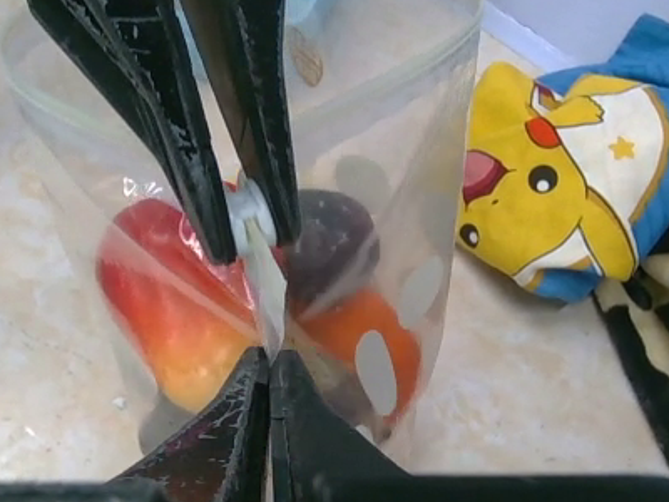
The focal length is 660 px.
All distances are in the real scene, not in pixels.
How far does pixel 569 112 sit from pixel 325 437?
40.1 cm

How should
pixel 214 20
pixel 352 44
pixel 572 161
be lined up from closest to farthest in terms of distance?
pixel 214 20 → pixel 352 44 → pixel 572 161

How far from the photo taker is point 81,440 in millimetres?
344

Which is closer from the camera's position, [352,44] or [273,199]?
[273,199]

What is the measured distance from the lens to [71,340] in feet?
1.260

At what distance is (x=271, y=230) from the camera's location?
0.140m

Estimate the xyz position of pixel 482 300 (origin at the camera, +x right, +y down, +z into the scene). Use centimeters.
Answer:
(10.3, 3.5, 46.8)

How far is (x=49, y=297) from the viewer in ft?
1.316

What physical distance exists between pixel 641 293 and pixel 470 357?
0.146 m

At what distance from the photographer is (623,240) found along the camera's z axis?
42.0 centimetres

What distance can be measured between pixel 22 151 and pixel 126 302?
36.3 cm

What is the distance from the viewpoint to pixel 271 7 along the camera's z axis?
11.7 centimetres

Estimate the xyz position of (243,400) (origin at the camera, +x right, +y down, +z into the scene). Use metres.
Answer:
(-0.015, 0.025, 0.108)

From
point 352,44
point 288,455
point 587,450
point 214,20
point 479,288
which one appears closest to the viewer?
point 288,455

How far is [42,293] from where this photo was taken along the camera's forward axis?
0.402 meters

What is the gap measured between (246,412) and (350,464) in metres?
0.025

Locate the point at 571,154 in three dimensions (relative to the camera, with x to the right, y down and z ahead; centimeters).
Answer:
(15.3, -6.2, 43.7)

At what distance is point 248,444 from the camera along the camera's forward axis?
0.092m

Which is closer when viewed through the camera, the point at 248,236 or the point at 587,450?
the point at 248,236

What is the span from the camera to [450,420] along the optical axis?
39.7 centimetres

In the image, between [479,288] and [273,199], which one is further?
[479,288]

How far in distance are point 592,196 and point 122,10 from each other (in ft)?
1.230
